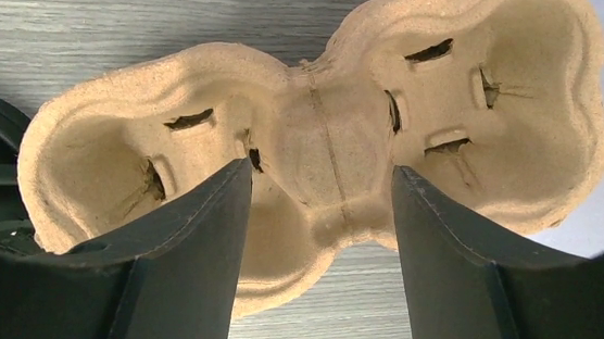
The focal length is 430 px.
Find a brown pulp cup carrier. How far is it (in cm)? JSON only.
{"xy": [460, 79], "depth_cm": 17.2}
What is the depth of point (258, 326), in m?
0.24
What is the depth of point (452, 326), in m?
0.08
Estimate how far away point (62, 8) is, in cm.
18.5
